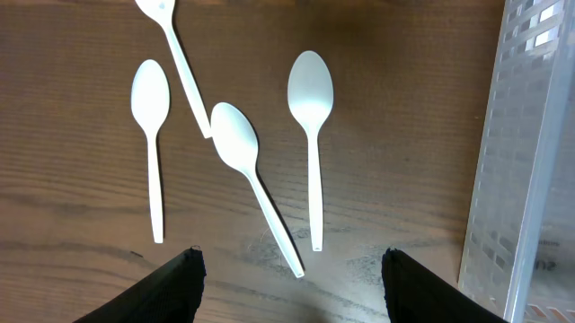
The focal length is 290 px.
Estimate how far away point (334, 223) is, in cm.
25.3
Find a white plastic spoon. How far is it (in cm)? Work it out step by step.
Position in the image: (150, 90)
Endpoints: (150, 59), (150, 212)
Span in pixels = 212 - 59 = 153 px
True span ≈ 14.1 cm
Depth = focal length * true span / span in pixels = 290 * 14.1 / 153 = 26.7 cm
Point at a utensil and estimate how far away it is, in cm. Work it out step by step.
Position in the image: (310, 86)
Endpoints: (310, 51), (310, 230)
Span in pixels = 230 - 51 = 179 px
True span ≈ 15.1 cm
Depth = focal length * true span / span in pixels = 290 * 15.1 / 179 = 24.5 cm
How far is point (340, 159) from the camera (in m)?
0.246
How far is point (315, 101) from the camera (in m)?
0.240
